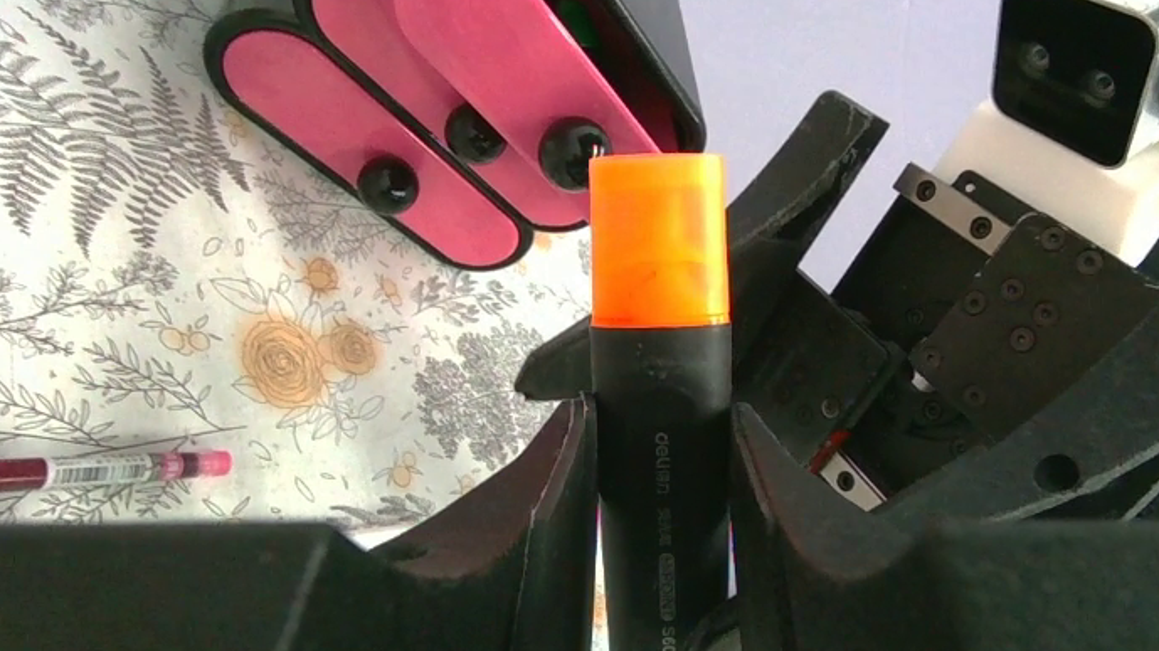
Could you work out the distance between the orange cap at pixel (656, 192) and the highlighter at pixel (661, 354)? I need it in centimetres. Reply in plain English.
The 3D distance between the orange cap at pixel (656, 192) and the highlighter at pixel (661, 354) comes to 3.0 centimetres.
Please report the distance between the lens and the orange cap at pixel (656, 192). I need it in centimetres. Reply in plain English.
The range from the camera to the orange cap at pixel (656, 192) is 13.6 centimetres.
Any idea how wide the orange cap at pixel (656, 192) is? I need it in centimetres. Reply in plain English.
A grasp on the orange cap at pixel (656, 192) requires a jaw opening of about 2.6 centimetres.
